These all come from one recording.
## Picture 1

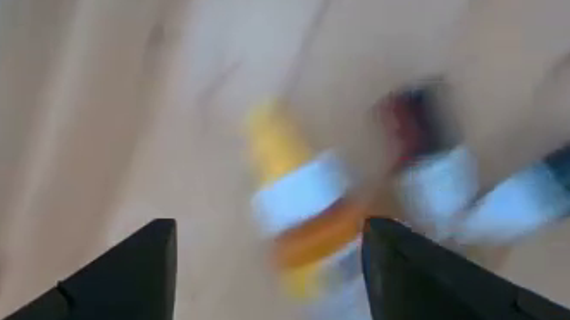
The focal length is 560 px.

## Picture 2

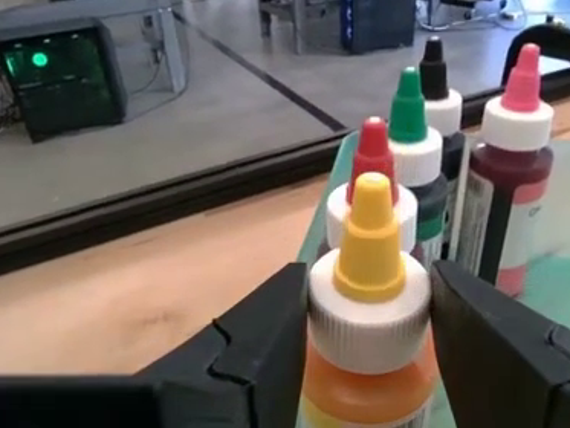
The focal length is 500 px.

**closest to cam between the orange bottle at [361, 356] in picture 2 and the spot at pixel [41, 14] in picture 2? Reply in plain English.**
That would be the orange bottle at [361, 356] in picture 2.

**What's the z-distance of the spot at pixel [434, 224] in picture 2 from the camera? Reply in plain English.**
The spot at pixel [434, 224] in picture 2 sits about 19 centimetres away.

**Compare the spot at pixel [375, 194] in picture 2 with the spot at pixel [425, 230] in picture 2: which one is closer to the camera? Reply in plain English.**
I'd say the spot at pixel [375, 194] in picture 2.

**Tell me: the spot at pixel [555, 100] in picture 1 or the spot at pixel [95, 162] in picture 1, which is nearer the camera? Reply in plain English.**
Pretty sure it's the spot at pixel [555, 100] in picture 1.

